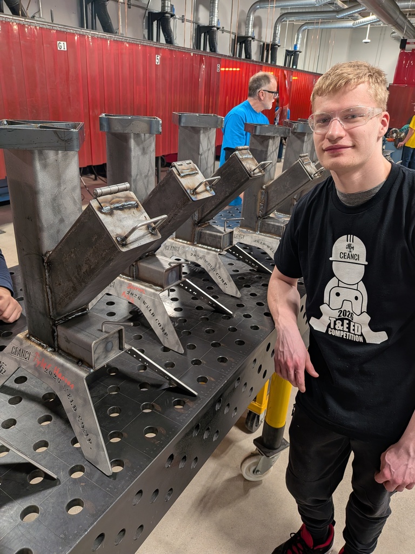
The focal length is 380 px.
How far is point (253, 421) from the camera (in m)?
1.975
